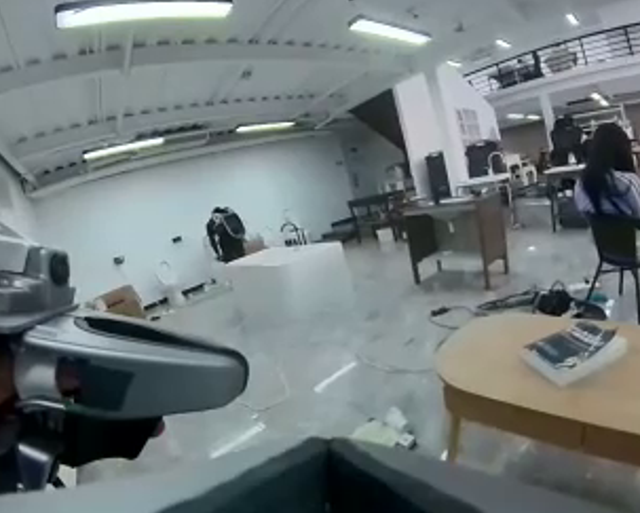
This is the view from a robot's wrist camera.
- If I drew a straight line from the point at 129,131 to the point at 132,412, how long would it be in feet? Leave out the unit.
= 16.2
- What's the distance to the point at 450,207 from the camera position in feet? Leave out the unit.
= 8.3
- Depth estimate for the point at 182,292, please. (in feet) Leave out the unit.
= 17.5
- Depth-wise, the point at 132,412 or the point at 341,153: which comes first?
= point at 132,412
